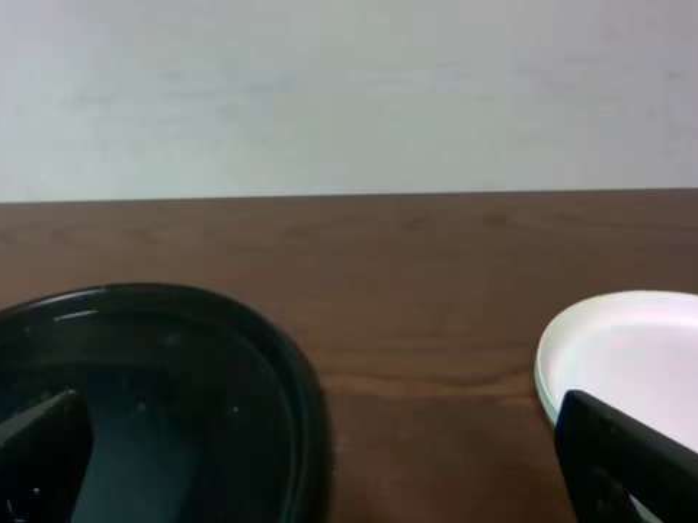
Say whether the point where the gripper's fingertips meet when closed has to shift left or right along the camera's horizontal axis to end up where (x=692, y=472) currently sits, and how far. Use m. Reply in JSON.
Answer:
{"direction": "right", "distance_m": 0.053}

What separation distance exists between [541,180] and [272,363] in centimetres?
42.1

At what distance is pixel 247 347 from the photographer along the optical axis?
1.169ft

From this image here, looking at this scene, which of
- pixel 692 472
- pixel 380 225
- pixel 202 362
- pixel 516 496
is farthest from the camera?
pixel 380 225

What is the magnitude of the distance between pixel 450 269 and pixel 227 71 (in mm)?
348

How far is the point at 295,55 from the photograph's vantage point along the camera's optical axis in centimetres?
53.5

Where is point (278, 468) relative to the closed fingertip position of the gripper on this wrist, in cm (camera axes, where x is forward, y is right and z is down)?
(17.4, -3.4, 8.5)

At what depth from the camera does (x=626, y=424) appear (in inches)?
3.15

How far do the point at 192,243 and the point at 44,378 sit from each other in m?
0.222

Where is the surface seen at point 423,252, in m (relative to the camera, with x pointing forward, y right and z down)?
(0.483, 0.074, -0.009)

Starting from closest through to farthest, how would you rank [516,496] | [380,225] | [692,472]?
[692,472]
[516,496]
[380,225]

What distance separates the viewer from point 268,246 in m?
0.509

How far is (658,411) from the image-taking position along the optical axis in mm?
293

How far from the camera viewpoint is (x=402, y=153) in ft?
1.919

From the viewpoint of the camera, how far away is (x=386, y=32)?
51.7 cm

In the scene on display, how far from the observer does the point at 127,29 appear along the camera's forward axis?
1.751 feet

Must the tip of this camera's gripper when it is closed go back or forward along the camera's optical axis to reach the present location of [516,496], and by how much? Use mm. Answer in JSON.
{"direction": "forward", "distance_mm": 163}

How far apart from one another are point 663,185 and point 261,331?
513 mm

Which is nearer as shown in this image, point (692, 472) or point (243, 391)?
point (692, 472)

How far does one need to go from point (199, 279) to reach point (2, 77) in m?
0.414

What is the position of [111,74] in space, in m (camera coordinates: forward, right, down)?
(0.562, -0.296, -0.232)

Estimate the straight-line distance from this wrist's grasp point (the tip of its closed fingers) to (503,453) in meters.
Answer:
0.223

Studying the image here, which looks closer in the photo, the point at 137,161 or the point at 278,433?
the point at 278,433

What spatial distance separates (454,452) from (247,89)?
0.461 meters

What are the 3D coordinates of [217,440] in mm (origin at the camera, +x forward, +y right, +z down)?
(289, -82, 112)

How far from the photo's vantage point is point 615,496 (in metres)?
0.085

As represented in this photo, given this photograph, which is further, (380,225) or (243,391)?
(380,225)
